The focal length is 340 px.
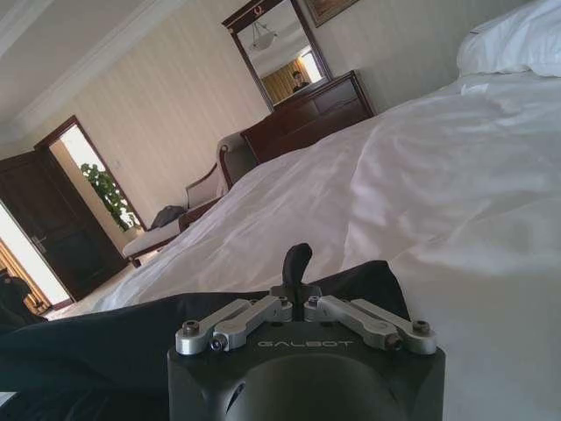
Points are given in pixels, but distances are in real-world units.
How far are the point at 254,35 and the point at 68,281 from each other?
3729mm

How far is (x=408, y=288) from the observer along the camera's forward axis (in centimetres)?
28.2

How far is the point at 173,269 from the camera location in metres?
0.671

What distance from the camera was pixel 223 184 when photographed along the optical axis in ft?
10.592

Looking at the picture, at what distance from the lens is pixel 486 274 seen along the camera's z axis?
0.249 m

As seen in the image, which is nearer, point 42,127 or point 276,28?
point 276,28

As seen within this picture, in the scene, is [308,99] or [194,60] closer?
[308,99]

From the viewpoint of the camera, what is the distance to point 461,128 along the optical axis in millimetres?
615

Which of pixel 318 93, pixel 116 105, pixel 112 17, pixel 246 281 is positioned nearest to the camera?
pixel 246 281

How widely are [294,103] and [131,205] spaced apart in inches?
108.25

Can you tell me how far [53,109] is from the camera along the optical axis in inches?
170.13

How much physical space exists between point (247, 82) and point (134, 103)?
4.700 feet

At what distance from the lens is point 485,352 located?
0.201 meters

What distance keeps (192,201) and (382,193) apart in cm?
374.3

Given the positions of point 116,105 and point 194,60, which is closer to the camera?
point 194,60

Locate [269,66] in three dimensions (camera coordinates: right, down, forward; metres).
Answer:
(-0.072, -1.447, 3.356)

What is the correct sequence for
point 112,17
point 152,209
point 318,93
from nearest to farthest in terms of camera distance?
point 318,93 < point 112,17 < point 152,209

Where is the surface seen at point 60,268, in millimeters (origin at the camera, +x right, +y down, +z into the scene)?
(-2759, 706, 4346)

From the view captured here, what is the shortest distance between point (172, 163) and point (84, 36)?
5.067 ft

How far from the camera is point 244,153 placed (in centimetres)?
336.5

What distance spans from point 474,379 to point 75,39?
4286 millimetres

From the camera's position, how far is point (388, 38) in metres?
3.023

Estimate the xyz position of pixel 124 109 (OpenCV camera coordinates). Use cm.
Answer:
(-180.9, -123.7, 403.6)
